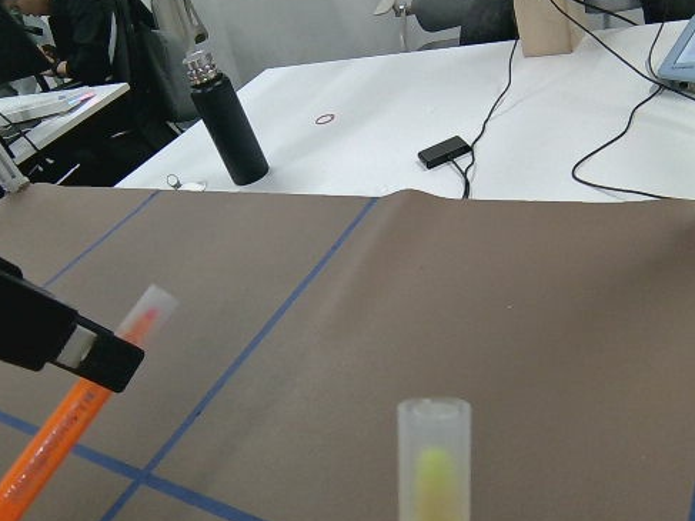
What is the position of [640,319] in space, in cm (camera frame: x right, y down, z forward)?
(22.4, 4.5, 49.5)

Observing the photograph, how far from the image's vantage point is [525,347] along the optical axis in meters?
0.513

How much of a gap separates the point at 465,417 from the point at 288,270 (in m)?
0.572

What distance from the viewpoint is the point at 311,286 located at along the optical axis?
2.231ft

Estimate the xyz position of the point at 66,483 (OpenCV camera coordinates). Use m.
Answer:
(-0.241, 0.192, 0.573)

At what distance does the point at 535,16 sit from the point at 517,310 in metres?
0.794

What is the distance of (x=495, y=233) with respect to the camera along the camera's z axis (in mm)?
645

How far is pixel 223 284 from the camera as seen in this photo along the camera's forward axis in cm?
74.1

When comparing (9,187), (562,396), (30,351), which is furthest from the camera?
(9,187)

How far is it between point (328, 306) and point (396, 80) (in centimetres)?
82.6

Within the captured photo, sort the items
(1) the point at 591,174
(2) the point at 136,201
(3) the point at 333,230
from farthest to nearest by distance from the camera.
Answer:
(2) the point at 136,201, (1) the point at 591,174, (3) the point at 333,230

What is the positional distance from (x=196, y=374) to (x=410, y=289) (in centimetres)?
21.9

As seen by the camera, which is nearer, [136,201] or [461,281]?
[461,281]

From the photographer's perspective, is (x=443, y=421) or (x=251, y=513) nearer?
(x=443, y=421)

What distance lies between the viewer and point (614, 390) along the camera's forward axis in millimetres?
453

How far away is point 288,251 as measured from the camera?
749 mm

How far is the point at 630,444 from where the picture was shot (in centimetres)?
41.6

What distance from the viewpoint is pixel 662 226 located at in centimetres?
56.8

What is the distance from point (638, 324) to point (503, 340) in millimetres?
103

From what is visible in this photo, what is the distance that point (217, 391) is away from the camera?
60.1cm

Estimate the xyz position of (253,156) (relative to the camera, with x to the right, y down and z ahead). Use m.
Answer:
(-0.165, -0.183, 1.171)

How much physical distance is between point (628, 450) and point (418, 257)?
0.295 meters
